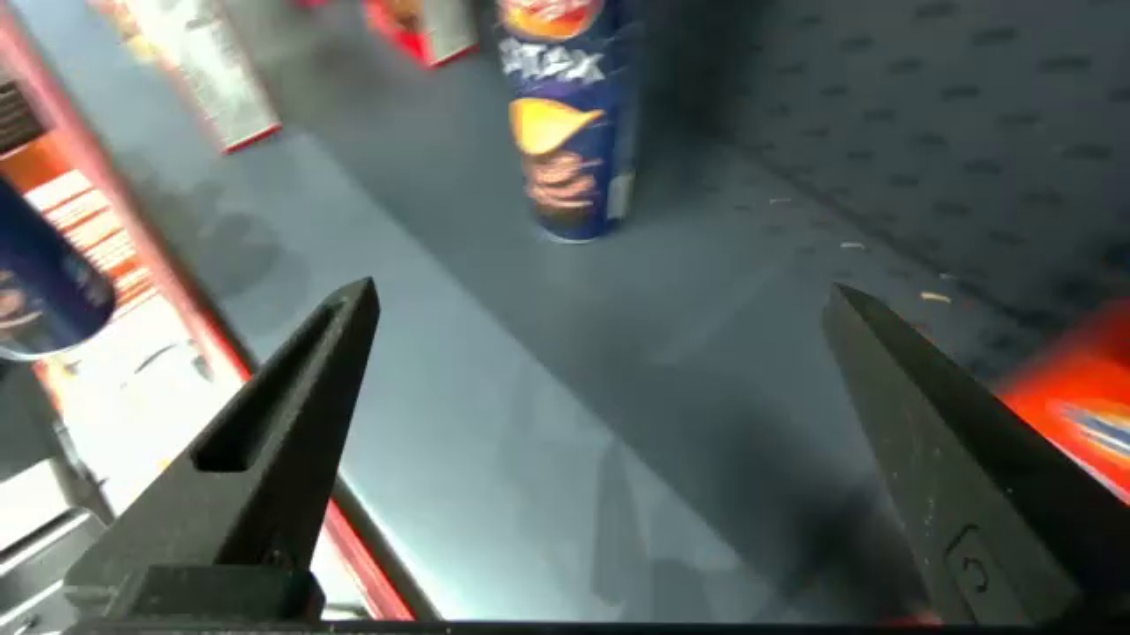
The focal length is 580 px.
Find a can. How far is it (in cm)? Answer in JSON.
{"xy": [567, 44], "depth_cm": 27.3}
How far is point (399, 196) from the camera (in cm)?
42.1
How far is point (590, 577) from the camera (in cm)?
28.8
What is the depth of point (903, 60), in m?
0.265
